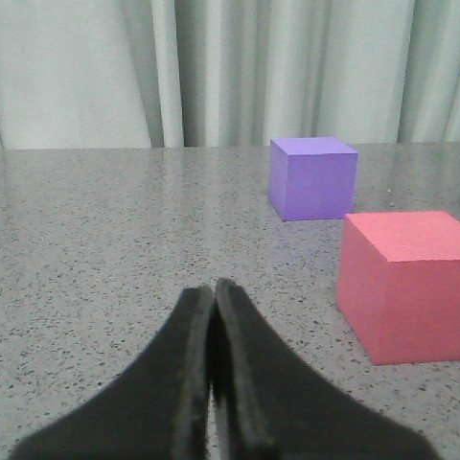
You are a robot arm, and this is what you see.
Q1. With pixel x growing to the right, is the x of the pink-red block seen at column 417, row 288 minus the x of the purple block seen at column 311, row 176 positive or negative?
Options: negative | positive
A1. positive

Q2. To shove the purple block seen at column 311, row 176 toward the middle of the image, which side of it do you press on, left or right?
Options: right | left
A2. right

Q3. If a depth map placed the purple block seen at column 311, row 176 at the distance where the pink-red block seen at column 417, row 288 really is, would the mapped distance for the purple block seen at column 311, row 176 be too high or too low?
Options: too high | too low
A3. too low

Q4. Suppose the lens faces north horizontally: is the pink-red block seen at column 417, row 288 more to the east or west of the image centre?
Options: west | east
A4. east

